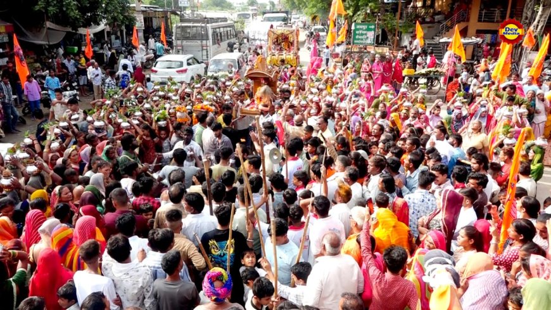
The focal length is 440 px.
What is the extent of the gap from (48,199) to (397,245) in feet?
12.2

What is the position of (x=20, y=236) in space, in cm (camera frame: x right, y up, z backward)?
(-251, -80, -430)

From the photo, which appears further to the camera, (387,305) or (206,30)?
(206,30)

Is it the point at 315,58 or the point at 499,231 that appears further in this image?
the point at 315,58

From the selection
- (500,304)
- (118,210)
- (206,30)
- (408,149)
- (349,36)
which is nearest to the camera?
(500,304)

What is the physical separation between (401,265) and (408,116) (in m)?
5.34

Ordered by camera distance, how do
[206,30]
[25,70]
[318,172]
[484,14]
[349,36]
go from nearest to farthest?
[318,172]
[25,70]
[206,30]
[484,14]
[349,36]

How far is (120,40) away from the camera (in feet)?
84.1

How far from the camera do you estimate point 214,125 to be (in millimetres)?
6871

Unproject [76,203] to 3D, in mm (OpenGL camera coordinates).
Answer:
(-2127, -514, -4676)

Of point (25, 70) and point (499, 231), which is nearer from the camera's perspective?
point (499, 231)

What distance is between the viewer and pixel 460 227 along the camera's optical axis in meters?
4.34

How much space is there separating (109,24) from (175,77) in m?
6.55

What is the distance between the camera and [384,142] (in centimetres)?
635

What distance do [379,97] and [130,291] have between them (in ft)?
25.1

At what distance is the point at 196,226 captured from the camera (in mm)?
4211

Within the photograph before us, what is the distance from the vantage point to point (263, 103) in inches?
369

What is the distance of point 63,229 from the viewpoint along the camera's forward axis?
3.76m

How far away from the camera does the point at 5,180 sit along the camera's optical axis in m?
4.81

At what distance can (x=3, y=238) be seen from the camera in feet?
13.1

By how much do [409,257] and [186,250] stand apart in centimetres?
199

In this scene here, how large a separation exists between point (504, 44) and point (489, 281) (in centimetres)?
1152

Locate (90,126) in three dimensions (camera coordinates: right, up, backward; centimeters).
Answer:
(-291, 45, -687)
